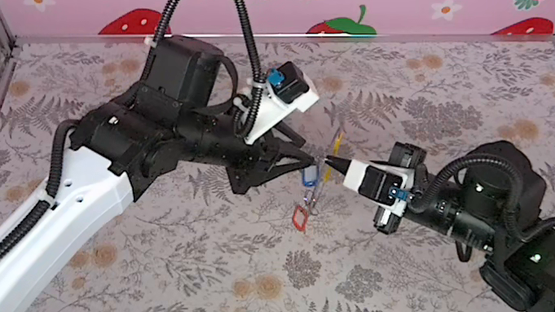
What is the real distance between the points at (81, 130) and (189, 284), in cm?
45.9
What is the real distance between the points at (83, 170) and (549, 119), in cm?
92.4
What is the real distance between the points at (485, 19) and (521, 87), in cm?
17.0
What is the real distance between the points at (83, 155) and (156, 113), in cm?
8.7
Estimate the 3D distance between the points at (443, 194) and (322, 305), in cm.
35.2
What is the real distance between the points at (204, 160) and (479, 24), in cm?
85.6
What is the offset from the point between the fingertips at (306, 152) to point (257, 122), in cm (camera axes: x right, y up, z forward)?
-5.8, 4.1, -11.0
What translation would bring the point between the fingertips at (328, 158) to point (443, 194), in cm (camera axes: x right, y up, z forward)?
11.2, -3.0, -7.9
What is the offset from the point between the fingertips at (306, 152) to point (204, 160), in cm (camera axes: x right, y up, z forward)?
-11.5, 0.0, -8.4
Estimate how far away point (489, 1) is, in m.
1.212
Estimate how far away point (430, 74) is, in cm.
118.6
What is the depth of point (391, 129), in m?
1.096
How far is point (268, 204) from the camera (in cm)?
100.5
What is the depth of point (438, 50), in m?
1.231
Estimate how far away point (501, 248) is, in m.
0.586
